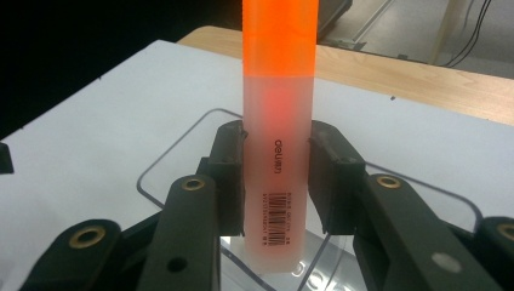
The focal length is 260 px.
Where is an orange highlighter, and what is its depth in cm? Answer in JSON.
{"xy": [279, 21], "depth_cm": 7.8}
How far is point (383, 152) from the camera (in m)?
0.232
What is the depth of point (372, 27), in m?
1.702
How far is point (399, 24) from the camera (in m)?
1.667
